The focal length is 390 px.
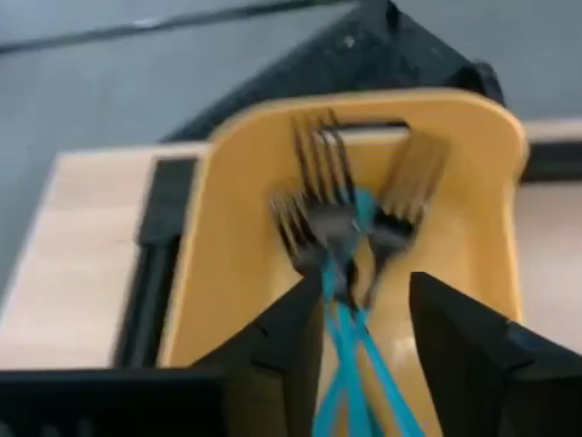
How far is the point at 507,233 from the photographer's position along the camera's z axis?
164 millimetres

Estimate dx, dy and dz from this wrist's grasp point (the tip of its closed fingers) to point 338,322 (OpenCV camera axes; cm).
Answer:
(0.5, 3.6, 10.3)

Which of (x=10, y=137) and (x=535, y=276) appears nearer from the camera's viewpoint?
(x=535, y=276)

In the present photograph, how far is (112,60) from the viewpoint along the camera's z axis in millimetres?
1783

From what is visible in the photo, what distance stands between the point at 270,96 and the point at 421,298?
0.59m

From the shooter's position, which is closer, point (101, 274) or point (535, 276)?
point (535, 276)

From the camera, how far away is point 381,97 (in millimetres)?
183

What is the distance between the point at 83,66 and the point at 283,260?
194.5cm

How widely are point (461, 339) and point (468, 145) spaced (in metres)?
0.13

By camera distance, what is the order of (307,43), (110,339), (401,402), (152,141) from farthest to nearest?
(152,141) → (307,43) → (110,339) → (401,402)

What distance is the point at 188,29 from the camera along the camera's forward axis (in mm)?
1741

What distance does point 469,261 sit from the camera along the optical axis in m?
0.20

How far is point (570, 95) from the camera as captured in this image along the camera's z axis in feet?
3.63

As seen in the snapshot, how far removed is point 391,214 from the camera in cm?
21.7

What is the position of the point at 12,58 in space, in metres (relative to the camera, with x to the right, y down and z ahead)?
(-1.287, -0.742, 1.963)

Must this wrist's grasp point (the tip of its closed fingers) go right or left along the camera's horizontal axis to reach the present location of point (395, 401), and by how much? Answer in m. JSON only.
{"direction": "right", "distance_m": 0.031}

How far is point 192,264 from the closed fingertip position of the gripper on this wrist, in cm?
9.4

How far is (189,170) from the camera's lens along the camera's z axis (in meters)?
0.28

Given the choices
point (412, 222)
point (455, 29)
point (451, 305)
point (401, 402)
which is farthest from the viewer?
point (455, 29)

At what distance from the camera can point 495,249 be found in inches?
6.94

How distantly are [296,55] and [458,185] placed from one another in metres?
0.53

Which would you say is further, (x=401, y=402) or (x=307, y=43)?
(x=307, y=43)

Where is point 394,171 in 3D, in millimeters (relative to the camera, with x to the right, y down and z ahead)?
(57, -25, 210)

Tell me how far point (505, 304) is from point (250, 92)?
1.865 feet

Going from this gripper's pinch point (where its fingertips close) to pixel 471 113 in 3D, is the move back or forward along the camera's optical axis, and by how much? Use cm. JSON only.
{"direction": "forward", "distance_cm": 5.9}

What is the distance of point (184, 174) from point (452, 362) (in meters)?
0.23

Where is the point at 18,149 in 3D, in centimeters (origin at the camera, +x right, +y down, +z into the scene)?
(-108.4, -27.4, 168.3)
